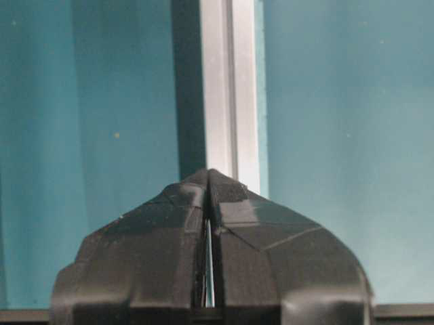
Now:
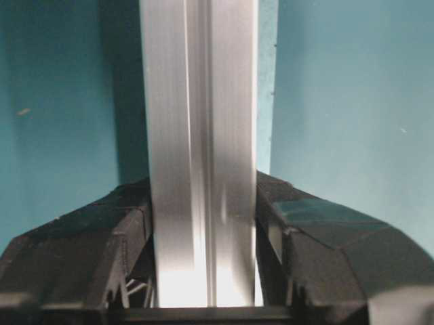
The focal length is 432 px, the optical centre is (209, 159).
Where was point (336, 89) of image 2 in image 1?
[309, 114]
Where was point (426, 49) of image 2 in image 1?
[363, 88]
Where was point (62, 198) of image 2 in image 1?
[138, 191]
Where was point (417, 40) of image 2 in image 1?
[357, 83]
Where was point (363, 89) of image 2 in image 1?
[327, 114]
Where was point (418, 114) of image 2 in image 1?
[364, 128]
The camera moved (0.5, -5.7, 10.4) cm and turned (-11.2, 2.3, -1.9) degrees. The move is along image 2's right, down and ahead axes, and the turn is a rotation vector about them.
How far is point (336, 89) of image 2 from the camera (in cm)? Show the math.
Match in image 1: (309, 114)
Lens distortion: small
Without the rotation = (309, 114) rotated by (11.2, -2.3, 1.9) degrees = (297, 30)
Shift in y = 30 - 89 = -59 px
Pixels from centre = 30 - 159 = -129 px
Depth = (focal length * move down - pixels from centre * move ahead) / shift = (432 * (-5.7) - (-129) * 10.4) / (-59) = (-2462.4 - (-1341.6)) / (-59) = -1120.8 / (-59) = 19.0 cm
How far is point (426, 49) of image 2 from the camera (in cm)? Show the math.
Match in image 1: (363, 88)
Lens distortion: small
Without the rotation = (363, 88) rotated by (11.2, -2.3, 1.9) degrees = (355, 4)
Shift in x = 355 - 426 = -71 px
Pixels from centre = 355 - 209 = 146 px
Depth = (focal length * move right - pixels from centre * move ahead) / shift = (432 * 0.5 - 146 * 10.4) / (-71) = (216 - 1518.4) / (-71) = -1302.4 / (-71) = 18.3 cm
